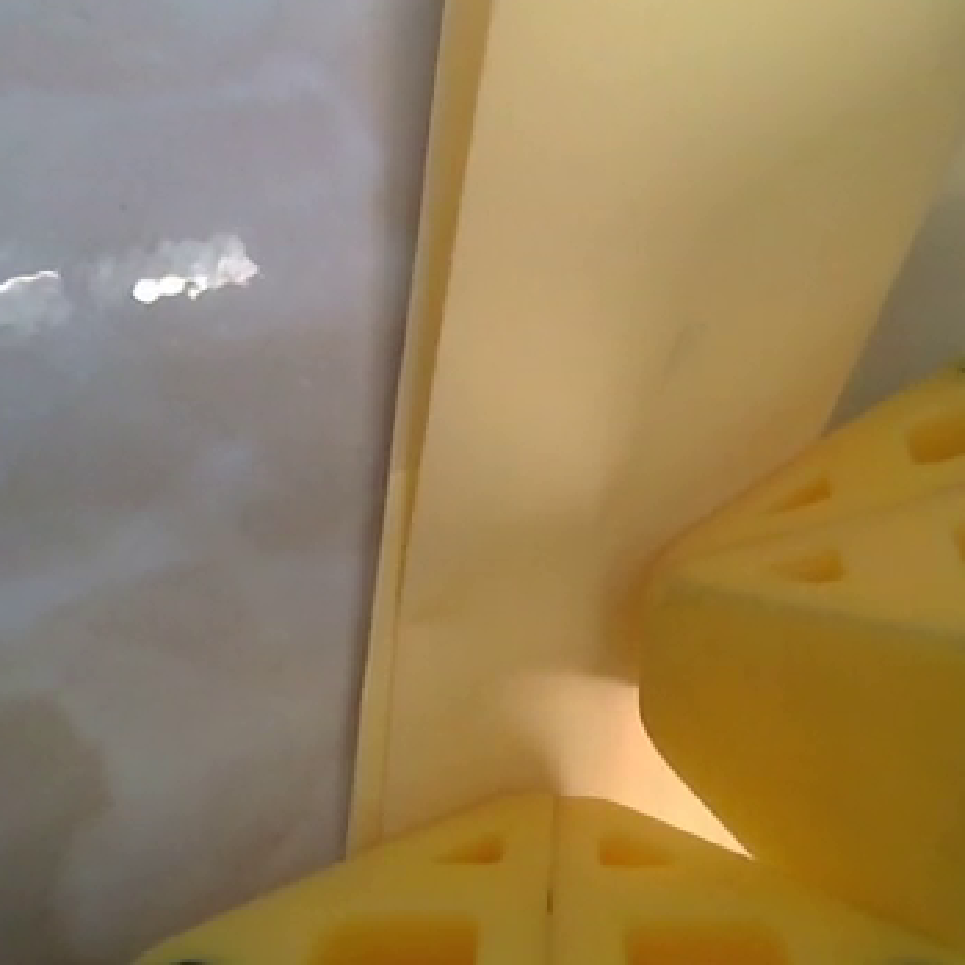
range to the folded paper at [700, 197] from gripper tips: 5.6 cm
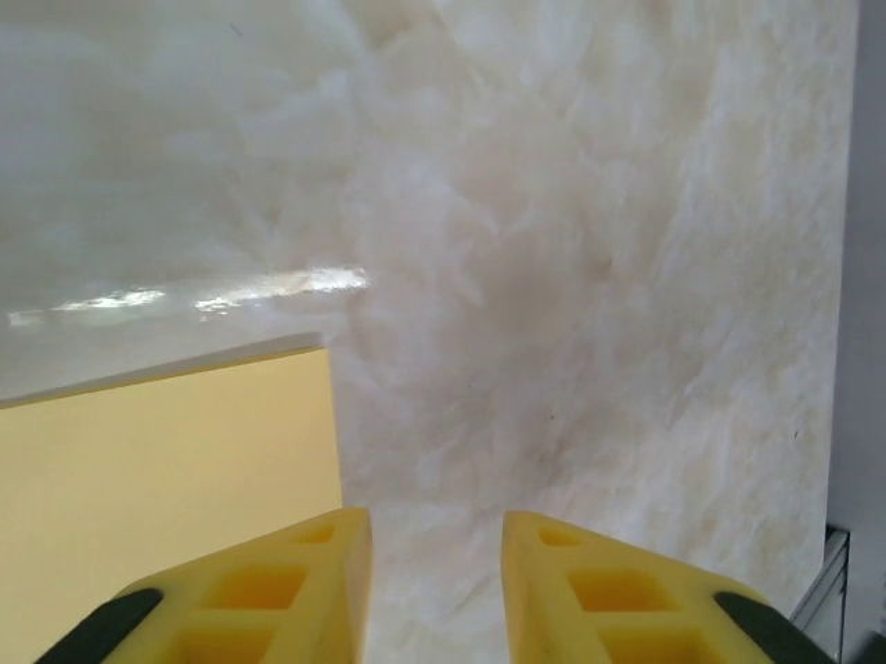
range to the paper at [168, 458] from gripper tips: 8.0 cm
